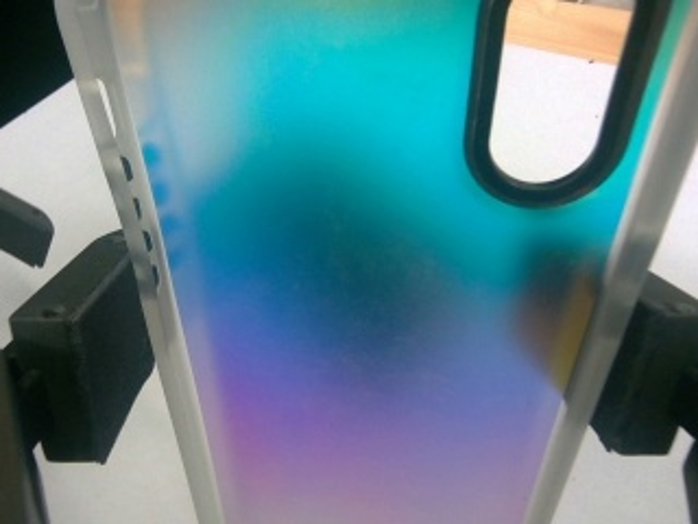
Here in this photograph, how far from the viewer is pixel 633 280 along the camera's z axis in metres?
0.074

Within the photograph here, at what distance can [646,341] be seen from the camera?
7.9cm

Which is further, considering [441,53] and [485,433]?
[485,433]

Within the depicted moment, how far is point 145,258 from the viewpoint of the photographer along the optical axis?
75mm

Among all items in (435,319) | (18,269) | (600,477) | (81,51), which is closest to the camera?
(81,51)

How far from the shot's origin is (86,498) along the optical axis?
0.678 ft

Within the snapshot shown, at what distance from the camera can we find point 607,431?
89 mm

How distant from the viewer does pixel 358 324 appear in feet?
0.264

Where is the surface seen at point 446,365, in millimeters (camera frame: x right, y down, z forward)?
(17, 18, 84)

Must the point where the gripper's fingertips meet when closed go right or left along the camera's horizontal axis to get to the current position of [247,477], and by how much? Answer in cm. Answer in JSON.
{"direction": "left", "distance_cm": 1.9}

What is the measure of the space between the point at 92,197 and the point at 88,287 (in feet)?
0.992

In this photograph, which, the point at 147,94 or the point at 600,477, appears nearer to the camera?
the point at 147,94

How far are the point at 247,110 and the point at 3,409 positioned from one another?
0.051m

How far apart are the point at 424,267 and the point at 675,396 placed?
0.155 ft

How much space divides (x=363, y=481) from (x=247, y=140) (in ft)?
0.239

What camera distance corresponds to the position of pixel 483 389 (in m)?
0.086

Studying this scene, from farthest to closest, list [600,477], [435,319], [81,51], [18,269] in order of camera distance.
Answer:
1. [18,269]
2. [600,477]
3. [435,319]
4. [81,51]

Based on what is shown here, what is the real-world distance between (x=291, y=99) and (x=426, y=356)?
1.89 inches

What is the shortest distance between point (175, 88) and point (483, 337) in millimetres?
61

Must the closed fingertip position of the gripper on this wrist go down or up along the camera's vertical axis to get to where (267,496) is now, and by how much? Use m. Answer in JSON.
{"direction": "down", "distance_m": 0.042}

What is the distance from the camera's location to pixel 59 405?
0.071m

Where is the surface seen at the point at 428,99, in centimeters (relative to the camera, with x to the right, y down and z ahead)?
(1.0, -2.1, 6.1)

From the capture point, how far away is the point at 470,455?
0.093 meters

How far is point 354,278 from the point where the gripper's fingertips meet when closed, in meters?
0.037

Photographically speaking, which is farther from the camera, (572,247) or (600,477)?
(600,477)

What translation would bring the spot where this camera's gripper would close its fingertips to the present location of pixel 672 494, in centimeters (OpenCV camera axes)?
(11.8, 7.5, 6.8)

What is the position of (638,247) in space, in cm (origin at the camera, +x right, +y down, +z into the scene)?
(4.1, -0.2, 7.1)
